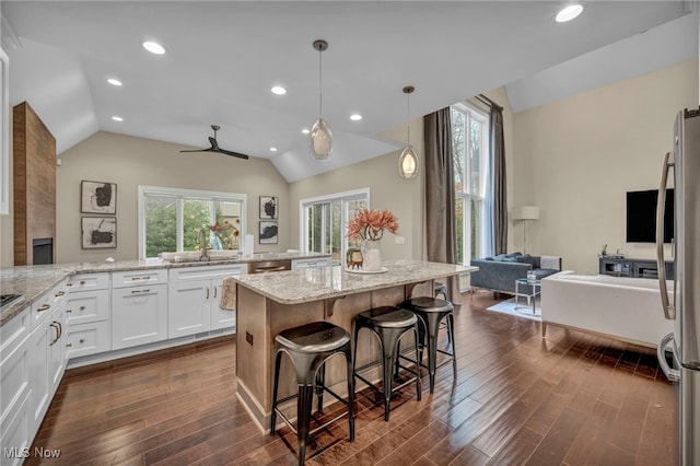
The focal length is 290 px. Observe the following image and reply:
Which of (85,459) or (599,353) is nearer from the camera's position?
(85,459)

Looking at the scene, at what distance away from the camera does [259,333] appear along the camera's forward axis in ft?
6.48

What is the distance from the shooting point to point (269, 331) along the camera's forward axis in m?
1.91

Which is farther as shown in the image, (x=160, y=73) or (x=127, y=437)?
(x=160, y=73)

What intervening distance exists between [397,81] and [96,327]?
3619mm

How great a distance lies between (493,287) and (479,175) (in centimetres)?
284

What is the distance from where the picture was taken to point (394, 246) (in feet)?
15.8

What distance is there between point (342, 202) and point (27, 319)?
15.1 ft

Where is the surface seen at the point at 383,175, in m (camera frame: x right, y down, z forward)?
(0.56, -0.96, 4.91)

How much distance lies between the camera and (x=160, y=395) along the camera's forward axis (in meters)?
2.29

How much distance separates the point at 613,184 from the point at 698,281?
258 inches

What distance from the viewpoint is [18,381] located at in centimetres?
147

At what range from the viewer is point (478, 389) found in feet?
7.84

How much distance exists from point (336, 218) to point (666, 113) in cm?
665

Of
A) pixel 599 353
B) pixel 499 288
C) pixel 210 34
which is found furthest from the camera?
pixel 499 288

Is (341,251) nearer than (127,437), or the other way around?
(127,437)

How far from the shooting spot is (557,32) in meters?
1.99

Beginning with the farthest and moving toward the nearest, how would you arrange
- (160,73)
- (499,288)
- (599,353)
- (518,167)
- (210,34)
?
1. (518,167)
2. (499,288)
3. (599,353)
4. (160,73)
5. (210,34)

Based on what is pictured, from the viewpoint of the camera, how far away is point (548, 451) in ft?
5.68

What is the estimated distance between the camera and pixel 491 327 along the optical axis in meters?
3.90

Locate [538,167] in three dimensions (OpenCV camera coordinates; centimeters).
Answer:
(466, -161, 723)

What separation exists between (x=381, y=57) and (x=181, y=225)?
17.1 ft

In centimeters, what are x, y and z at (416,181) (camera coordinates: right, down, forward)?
(104, -82, 462)
